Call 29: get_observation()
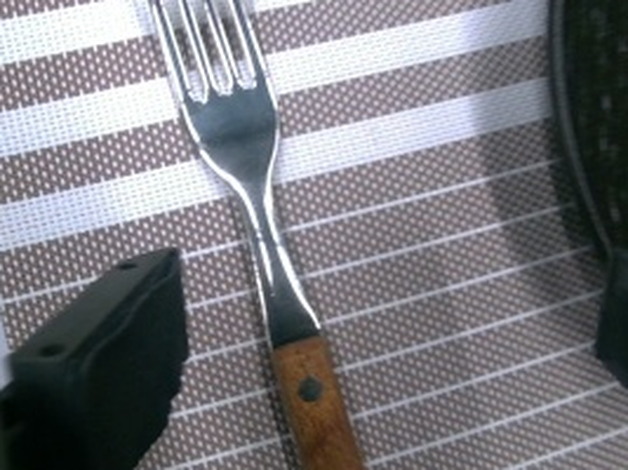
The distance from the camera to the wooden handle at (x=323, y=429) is 12.4 cm.
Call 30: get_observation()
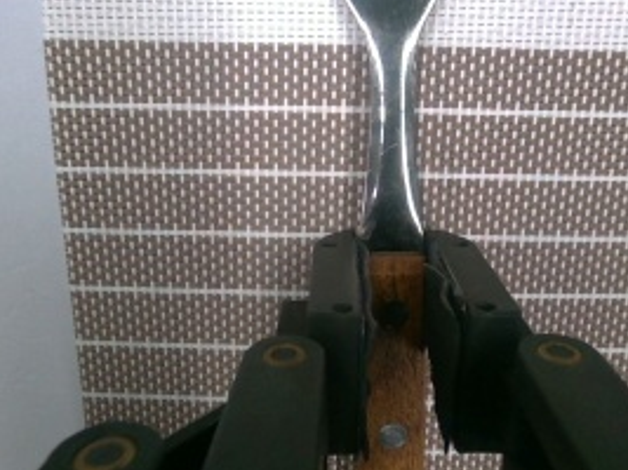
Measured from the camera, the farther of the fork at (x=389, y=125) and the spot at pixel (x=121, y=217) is the spot at pixel (x=121, y=217).
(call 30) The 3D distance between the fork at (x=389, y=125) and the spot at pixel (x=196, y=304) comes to 5.7 cm.
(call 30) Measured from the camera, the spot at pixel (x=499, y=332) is 7.1 cm away.
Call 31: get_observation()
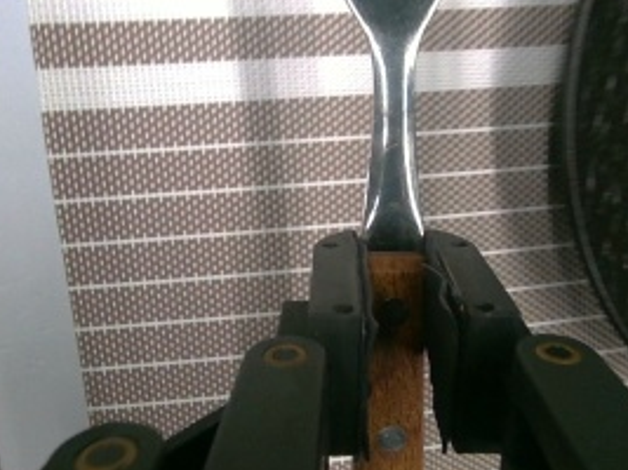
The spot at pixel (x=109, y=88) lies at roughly 14.4 cm from the camera.
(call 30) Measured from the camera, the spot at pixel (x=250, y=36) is 9.9 cm away.
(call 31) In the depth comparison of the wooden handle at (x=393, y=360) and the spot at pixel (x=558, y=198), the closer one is the wooden handle at (x=393, y=360).
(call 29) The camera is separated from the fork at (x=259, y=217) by 13.2 cm.
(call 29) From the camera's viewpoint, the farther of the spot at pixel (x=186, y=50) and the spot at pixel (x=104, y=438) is the spot at pixel (x=186, y=50).
